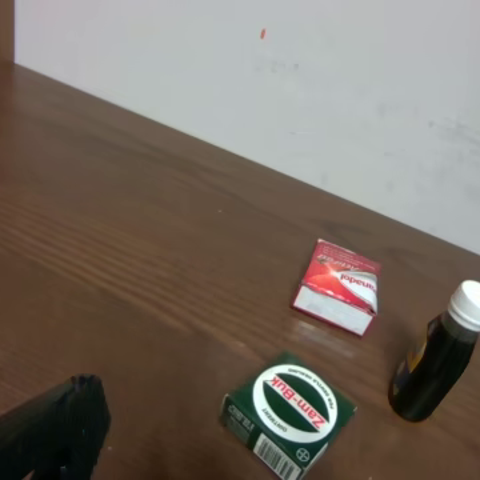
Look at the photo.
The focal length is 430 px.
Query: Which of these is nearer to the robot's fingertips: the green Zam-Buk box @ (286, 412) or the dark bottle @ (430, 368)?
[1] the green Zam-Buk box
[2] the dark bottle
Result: 1
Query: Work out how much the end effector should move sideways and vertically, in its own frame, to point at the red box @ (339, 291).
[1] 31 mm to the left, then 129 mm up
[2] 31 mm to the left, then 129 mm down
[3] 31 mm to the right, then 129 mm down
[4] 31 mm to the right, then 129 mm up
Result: 3
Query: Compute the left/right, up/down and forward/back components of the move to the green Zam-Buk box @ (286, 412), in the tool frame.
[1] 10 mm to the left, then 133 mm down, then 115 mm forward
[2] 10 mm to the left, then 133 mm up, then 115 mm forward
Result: 1
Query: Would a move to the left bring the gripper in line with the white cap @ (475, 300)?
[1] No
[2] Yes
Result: 1
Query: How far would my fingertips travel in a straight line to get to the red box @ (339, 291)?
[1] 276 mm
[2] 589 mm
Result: 1
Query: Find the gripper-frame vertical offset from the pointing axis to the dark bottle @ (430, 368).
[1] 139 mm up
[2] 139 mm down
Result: 2
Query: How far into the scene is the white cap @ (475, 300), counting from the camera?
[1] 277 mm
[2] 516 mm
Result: 1
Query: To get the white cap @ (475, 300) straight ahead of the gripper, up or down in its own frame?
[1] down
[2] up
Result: 1
